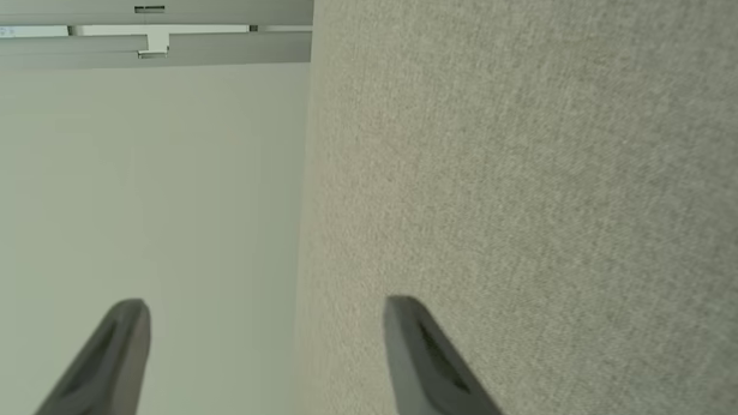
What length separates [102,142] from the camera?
72.8 centimetres

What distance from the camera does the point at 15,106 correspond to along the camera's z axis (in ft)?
2.208

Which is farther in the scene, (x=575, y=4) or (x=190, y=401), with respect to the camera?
(x=190, y=401)

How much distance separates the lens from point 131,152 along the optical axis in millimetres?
745

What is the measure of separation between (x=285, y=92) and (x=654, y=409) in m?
0.676

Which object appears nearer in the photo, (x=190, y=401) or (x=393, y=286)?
(x=393, y=286)

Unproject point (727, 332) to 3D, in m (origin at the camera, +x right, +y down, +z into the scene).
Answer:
(0.076, 0.027, 0.141)

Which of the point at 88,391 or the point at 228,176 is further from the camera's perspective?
the point at 228,176

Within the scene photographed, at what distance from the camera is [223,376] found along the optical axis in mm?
948

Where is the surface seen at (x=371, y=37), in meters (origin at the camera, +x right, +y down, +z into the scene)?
(0.000, -0.082, 0.303)

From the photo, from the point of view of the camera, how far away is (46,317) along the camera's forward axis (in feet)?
2.614

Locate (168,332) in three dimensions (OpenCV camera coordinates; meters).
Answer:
(-0.306, 0.194, 0.869)

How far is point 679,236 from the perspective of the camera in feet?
0.490

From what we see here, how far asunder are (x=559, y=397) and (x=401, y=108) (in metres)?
0.137

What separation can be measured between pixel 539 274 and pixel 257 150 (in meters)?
0.648

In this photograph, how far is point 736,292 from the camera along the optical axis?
0.139 meters

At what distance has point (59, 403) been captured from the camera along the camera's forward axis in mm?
74

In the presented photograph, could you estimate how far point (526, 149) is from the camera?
0.194 meters

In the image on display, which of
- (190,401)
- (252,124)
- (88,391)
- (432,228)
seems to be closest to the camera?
(88,391)

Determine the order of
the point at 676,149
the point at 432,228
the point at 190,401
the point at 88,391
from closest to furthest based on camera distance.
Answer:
the point at 88,391
the point at 676,149
the point at 432,228
the point at 190,401

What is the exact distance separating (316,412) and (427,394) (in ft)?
1.306

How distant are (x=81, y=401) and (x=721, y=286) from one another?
0.132 metres
